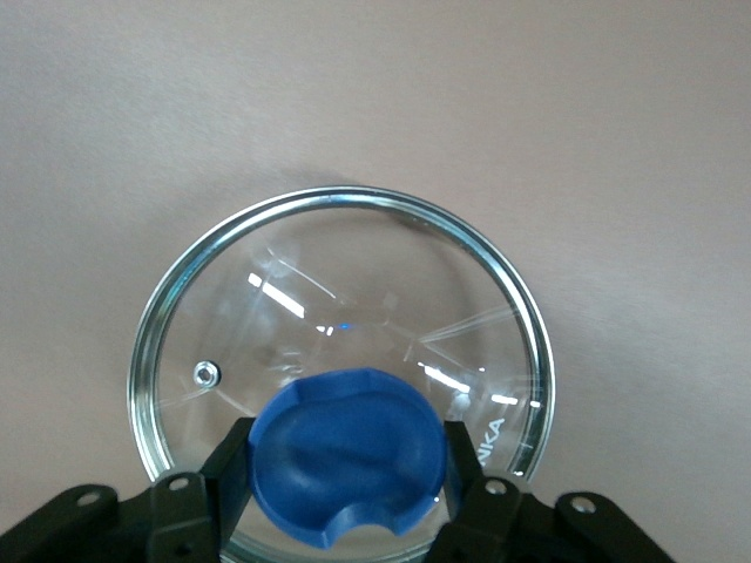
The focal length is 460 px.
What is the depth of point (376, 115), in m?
0.21
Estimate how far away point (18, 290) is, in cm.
21.8
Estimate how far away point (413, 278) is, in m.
0.21
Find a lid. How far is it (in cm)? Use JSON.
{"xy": [322, 280], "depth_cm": 21.0}
